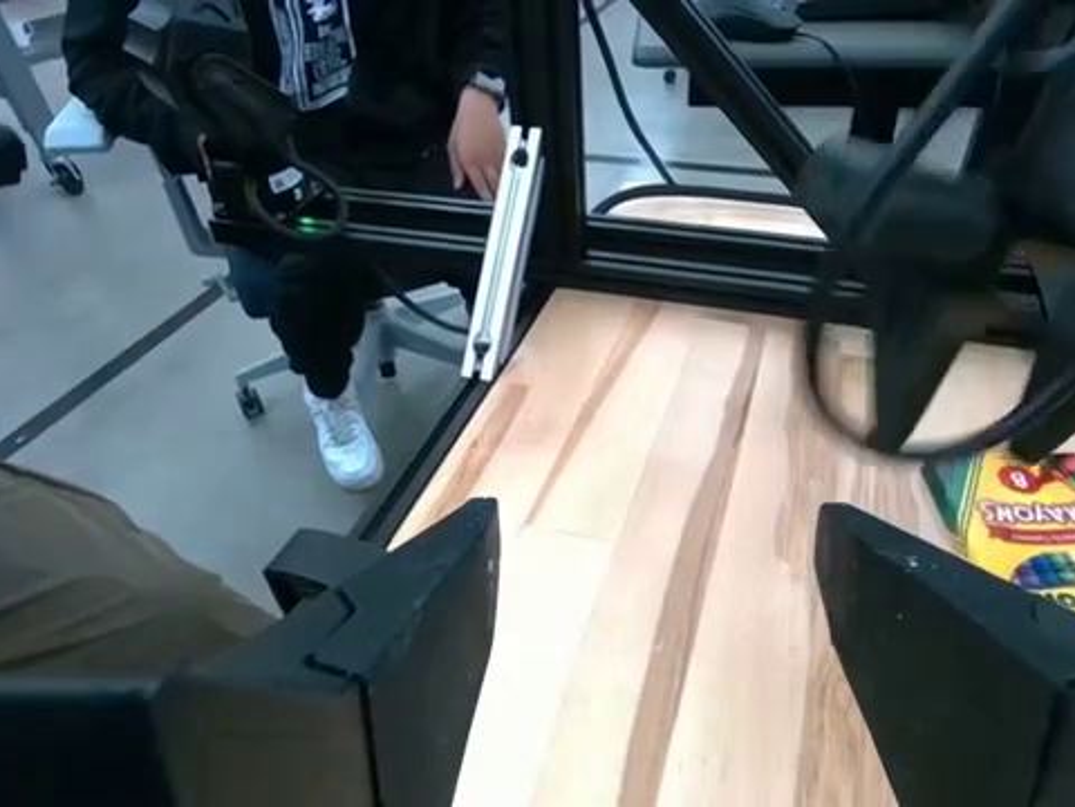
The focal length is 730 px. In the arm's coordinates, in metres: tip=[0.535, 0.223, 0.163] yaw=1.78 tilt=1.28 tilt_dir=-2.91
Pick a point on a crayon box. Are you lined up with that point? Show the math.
Crayon box: pixel (1035, 525)
Going straight down, the gripper lands: below the image
Error right in the image ~ 0.172 m
Error up in the image ~ 0.141 m
Image right, in the arm's axes = (cos(yaw), sin(yaw)) = (cos(1.78), sin(1.78)) = (-0.208, 0.978)
Image up, in the arm's axes = (-sin(yaw), cos(yaw)) = (-0.978, -0.208)
Move = error right * image right + error up * image up = 0.172 * (-0.208, 0.978) + 0.141 * (-0.978, -0.208) = (-0.174, 0.139) m
Goal = tip + move = (0.535, 0.223) + (-0.174, 0.139) = (0.361, 0.362) m
Length of the move = sqrt((-0.174)**2 + 0.139**2) = 0.223 m
Lined up (within 0.02 m)? 0.223 >= 0.02, so no
